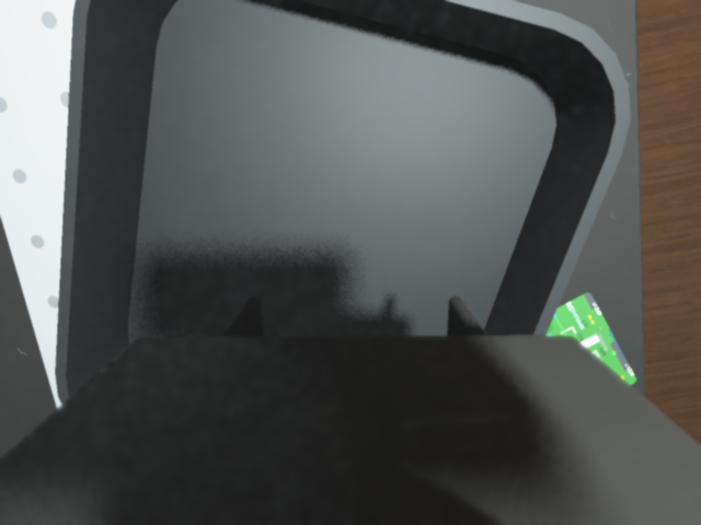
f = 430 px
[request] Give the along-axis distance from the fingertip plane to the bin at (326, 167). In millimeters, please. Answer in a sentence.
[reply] Along the tool axis, the bin at (326, 167) sits beyond the tool tip by 148 mm.
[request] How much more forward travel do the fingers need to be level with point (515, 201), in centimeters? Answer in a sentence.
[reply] Counting only the direction the gripper points, point (515, 201) is ahead of the jaw tips by 14.4 cm.
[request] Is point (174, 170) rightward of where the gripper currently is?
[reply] no
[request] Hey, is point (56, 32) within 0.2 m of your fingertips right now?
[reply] no
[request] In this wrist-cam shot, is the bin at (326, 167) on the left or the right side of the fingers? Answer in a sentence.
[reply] With respect to the fingers, the bin at (326, 167) is located on the left.
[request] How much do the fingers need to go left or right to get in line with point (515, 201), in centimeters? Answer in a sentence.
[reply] Relative to the jaws, the side-to-side position of point (515, 201) is 10.9 cm to the right.
